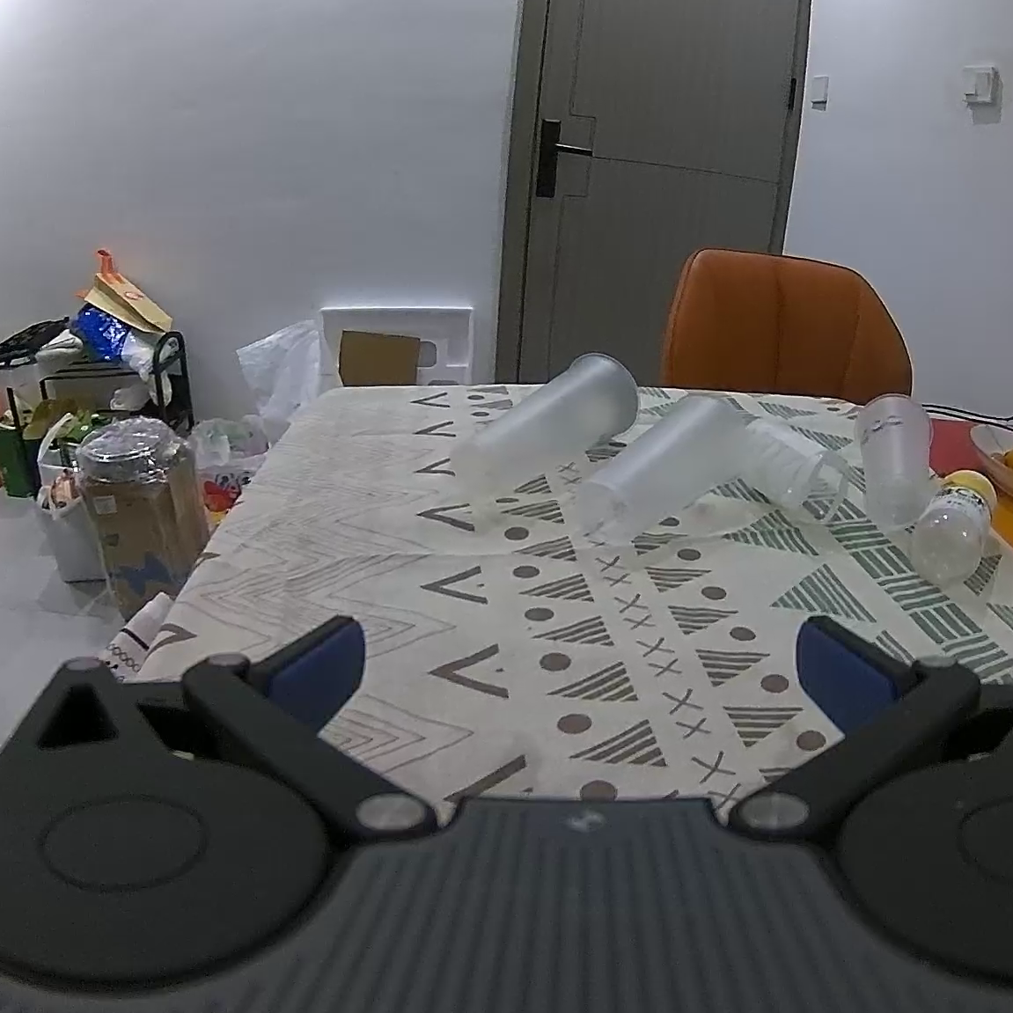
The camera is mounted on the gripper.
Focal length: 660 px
> To get the frosted white plastic cup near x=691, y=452 out of the picture by the shortest sideways route, do I slide it right or left?
right
> Which side of the frosted white plastic cup, left or right in the camera view, faces away from the bottle near x=950, y=532?
left
> To group a napkin with the bottle near x=950, y=532, which side of the photo, right or left, should it be placed on?
right
